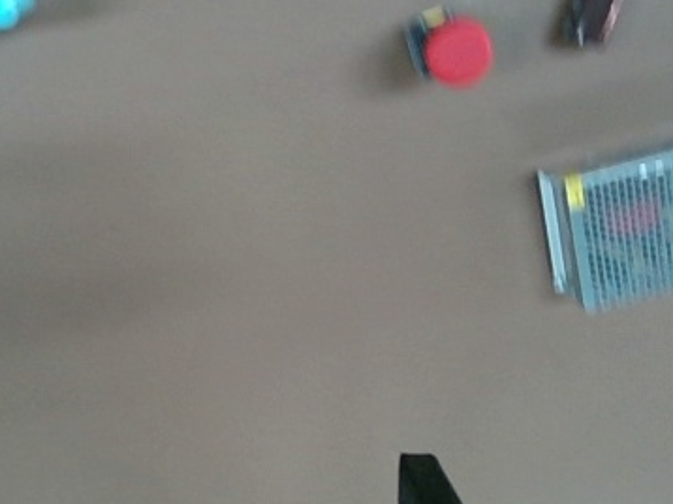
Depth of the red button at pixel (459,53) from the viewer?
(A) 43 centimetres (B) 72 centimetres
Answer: A
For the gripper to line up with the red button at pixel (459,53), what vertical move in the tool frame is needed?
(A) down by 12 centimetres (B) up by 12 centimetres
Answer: B
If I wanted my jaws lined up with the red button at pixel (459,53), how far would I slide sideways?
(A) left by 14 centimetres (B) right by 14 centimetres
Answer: B
